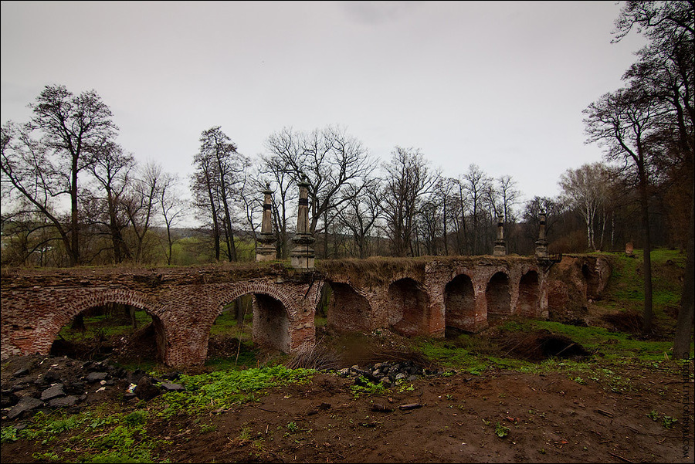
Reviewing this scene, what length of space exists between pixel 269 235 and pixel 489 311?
1332cm

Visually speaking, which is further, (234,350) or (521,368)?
(234,350)

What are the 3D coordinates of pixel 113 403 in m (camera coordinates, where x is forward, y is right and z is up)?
(5.63, -4.18, -3.07)

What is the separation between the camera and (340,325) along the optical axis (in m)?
13.2

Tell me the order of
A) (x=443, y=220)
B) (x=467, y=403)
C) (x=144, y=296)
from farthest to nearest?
(x=443, y=220) > (x=144, y=296) > (x=467, y=403)

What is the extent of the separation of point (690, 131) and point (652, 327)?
8.51m

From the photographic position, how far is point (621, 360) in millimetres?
8180

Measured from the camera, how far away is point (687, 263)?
7.08m

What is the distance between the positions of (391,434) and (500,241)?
17498 mm

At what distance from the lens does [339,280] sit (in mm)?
11398

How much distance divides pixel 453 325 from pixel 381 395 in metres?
11.7

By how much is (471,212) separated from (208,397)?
30328 mm

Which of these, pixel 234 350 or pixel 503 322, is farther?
pixel 503 322

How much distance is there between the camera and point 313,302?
10688 millimetres

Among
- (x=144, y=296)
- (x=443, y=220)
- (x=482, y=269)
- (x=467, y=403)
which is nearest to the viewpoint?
(x=467, y=403)

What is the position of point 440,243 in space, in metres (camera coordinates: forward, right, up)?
(37.12, 10.97, -1.37)

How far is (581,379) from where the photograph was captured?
606cm

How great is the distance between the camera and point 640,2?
347 inches

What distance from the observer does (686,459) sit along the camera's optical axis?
134 inches

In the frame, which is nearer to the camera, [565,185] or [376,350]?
[376,350]

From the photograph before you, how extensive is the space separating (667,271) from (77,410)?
30657mm

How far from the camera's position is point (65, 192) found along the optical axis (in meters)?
14.5

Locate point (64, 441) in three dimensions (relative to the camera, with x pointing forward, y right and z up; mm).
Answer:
(4164, -3743, -2778)
